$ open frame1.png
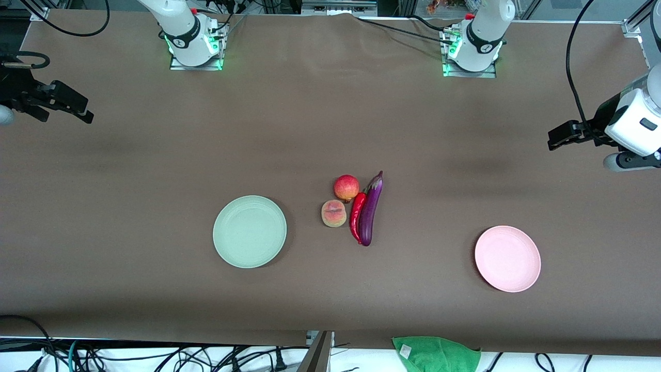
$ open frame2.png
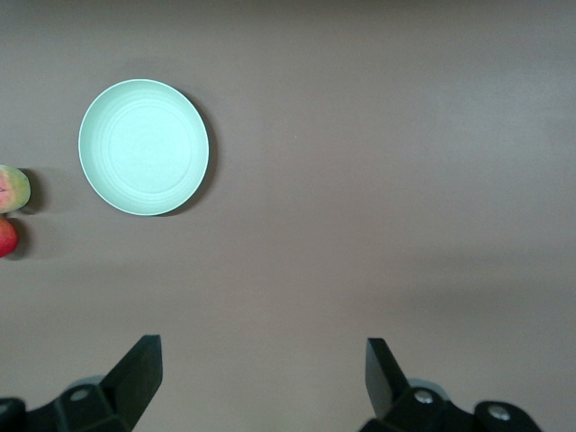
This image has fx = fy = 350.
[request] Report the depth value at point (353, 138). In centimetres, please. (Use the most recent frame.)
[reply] 58.4 centimeters.
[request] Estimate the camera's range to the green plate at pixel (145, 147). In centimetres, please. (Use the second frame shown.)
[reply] 60.5 centimeters.
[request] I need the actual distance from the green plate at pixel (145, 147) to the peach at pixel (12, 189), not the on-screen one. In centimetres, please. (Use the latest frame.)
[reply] 22.9 centimeters.
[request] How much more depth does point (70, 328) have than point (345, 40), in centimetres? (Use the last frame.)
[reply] 9.2 centimeters.
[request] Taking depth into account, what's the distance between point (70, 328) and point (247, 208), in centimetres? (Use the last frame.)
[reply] 41.6 centimeters.
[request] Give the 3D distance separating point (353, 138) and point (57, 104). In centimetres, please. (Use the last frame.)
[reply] 52.4 centimeters.
